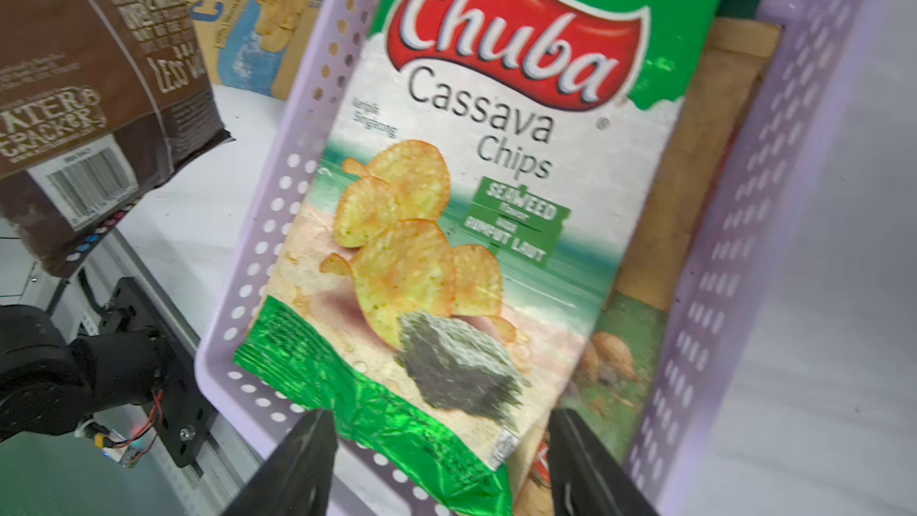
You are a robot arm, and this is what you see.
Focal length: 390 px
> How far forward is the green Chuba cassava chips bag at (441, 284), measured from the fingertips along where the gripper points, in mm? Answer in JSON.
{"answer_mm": 97}
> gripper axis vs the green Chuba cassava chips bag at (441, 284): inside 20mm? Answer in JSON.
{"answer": false}
